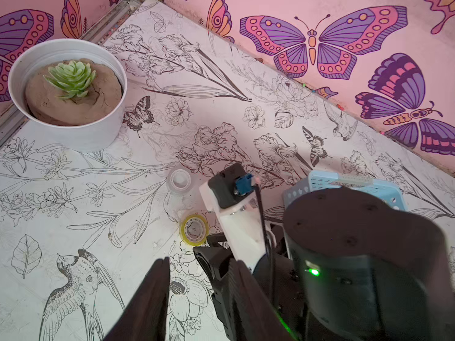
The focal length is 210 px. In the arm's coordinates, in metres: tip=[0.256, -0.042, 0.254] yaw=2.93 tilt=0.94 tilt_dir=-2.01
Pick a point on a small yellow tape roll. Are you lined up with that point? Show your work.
Small yellow tape roll: at (193, 229)
Going straight down, the gripper lands at: (153, 261)
Offset right in the image ≈ 0.059 m
Offset up in the image ≈ 0.042 m
Image right, in the arm's axes = (cos(yaw), sin(yaw)) = (cos(2.93), sin(2.93)) = (-0.978, 0.210)
Image up, in the arm's axes = (-sin(yaw), cos(yaw)) = (-0.210, -0.978)
Move = offset right × image right + offset up × image up = 0.059 × (-0.978, 0.210) + 0.042 × (-0.210, -0.978) = (-0.067, -0.029) m
Target = tip + move = (0.256, -0.042) + (-0.067, -0.029) = (0.189, -0.071) m
Distance to move = √((-0.067)² + (-0.029)²) = 0.073 m
Lined up (within 0.02 m)? 0.073 ≥ 0.02, so no
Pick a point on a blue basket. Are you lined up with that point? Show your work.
Blue basket: at (321, 180)
Going straight down, the gripper lands at: (153, 261)
Offset right in the image ≈ 0.263 m
Offset up in the image ≈ 0.114 m
Image right, in the arm's axes = (cos(yaw), sin(yaw)) = (cos(2.93), sin(2.93)) = (-0.978, 0.210)
Image up, in the arm's axes = (-sin(yaw), cos(yaw)) = (-0.210, -0.978)
Move = offset right × image right + offset up × image up = 0.263 × (-0.978, 0.210) + 0.114 × (-0.210, -0.978) = (-0.281, -0.056) m
Target = tip + move = (0.256, -0.042) + (-0.281, -0.056) = (-0.025, -0.098) m
Distance to move = √((-0.281)² + (-0.056)²) = 0.287 m
Lined up (within 0.02 m)? 0.287 ≥ 0.02, so no
